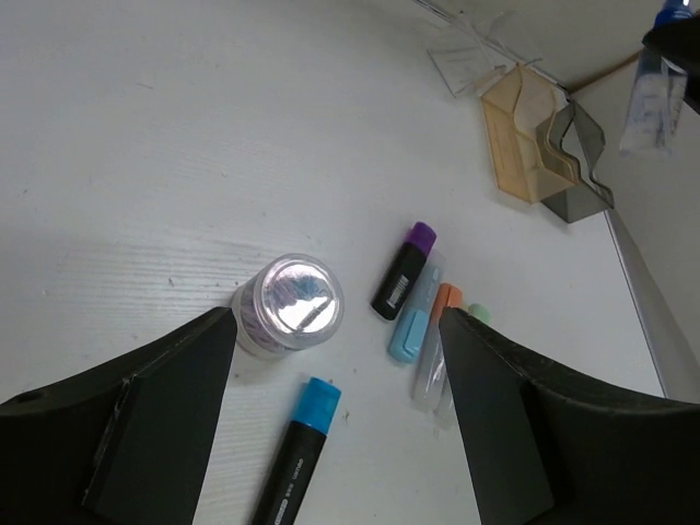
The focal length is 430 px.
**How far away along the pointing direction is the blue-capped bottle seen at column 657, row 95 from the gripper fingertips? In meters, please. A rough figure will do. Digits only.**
0.20

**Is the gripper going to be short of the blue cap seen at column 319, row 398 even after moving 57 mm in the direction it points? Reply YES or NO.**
NO.

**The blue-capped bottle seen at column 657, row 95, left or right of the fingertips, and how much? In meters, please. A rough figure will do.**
0.22 right

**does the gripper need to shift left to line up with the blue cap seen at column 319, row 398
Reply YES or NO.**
YES.

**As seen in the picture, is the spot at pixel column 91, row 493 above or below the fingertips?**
Below.

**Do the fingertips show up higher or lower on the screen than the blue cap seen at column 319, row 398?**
Higher.

